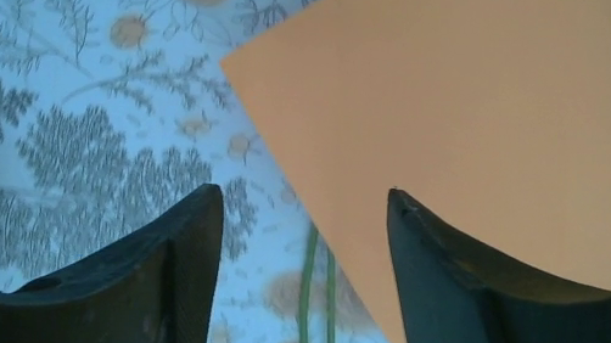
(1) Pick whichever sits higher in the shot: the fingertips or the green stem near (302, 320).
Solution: The fingertips.
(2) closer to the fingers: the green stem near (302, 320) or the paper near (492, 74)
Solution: The green stem.
